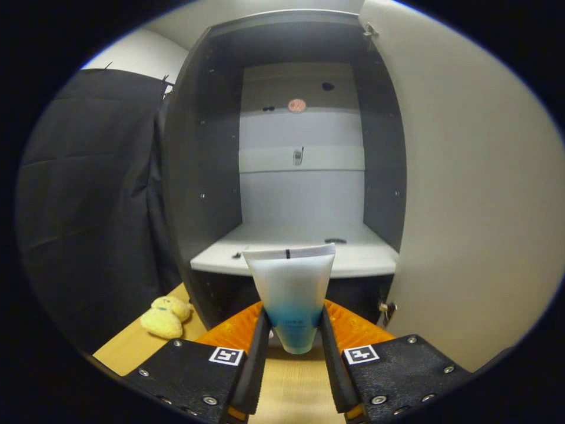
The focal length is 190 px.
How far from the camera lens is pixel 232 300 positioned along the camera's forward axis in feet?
1.383

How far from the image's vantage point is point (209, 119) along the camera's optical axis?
0.335m

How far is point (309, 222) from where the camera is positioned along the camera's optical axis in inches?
20.56

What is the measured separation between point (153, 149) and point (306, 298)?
1.105 meters

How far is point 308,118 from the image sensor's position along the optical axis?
0.470m

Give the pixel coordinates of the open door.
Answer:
[475, 194]

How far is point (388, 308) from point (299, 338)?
0.203 meters

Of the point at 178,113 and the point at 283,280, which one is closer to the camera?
the point at 283,280

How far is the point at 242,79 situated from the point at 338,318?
0.687 meters

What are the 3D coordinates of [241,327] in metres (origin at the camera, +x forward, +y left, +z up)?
(0.099, 0.028, -0.082)

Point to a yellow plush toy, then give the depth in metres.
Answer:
(166, 318), 0.376 metres

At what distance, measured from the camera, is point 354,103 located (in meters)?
0.442

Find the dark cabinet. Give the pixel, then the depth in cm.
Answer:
(198,177), 32.2 cm

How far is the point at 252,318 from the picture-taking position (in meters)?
0.111

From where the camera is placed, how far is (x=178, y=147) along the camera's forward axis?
0.841ft

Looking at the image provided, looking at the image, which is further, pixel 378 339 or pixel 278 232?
pixel 278 232

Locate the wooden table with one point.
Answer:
(127, 347)

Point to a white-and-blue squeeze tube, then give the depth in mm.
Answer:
(290,289), 98 mm

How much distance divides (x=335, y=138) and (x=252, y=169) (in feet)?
0.804

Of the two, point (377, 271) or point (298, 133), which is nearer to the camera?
point (377, 271)

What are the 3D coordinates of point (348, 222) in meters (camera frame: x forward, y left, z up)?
(0.504, -0.180, -0.033)

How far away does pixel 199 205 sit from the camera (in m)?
0.331
